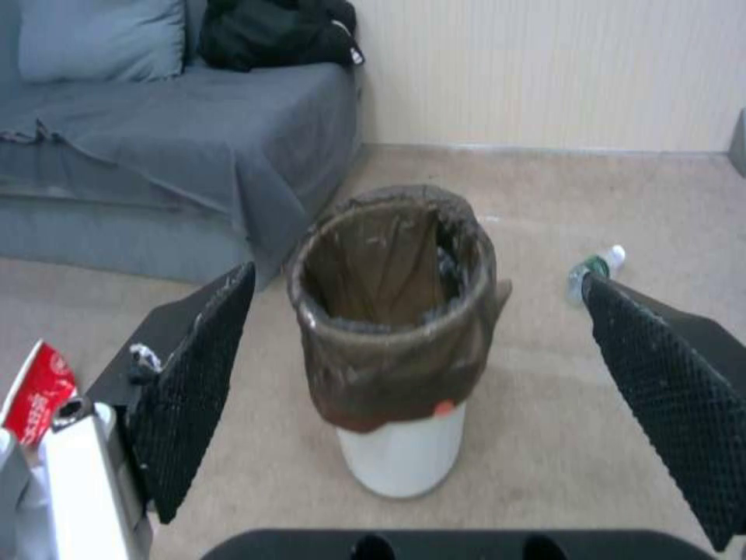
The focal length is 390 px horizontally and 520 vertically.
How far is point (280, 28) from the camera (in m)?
1.11
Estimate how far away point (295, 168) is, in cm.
89.0
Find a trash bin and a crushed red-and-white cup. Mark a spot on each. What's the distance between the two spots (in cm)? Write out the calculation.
Trash bin: pixel (396, 342), depth ≈ 39.0 cm
Crushed red-and-white cup: pixel (38, 393), depth ≈ 68.7 cm
Offset in the image plane ≈ 63.6 cm
Depth offset = 68.7 − 39.0 = 29.7 cm
Distance = √(offset in the image plane² + depth offset²) = √(63.6² + 29.7²) = 70.2 cm
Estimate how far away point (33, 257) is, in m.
1.11
